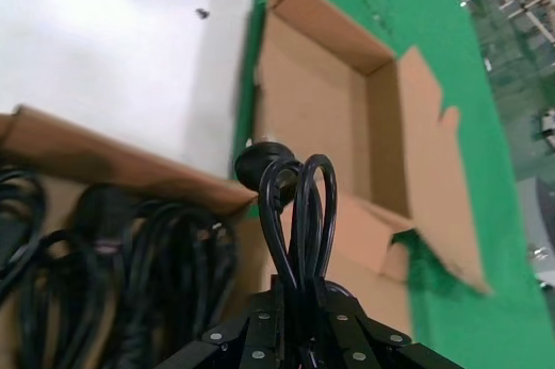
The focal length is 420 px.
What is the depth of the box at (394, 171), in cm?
52.6
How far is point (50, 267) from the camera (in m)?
0.263
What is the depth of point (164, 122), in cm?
36.7
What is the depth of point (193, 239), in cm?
28.3
